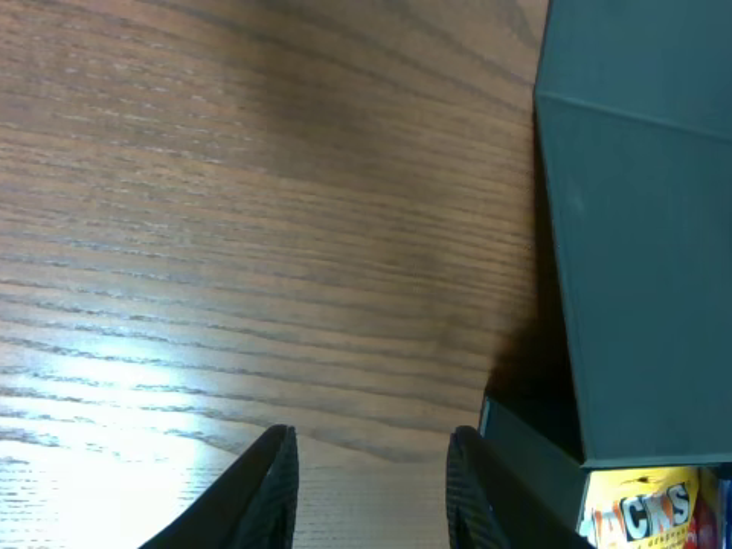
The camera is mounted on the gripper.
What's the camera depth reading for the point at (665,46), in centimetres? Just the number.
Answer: 27.3
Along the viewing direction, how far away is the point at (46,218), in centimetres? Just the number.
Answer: 20.3
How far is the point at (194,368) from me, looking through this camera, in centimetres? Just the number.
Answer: 23.0
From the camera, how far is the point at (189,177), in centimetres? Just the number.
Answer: 21.6
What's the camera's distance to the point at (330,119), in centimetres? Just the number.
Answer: 22.9
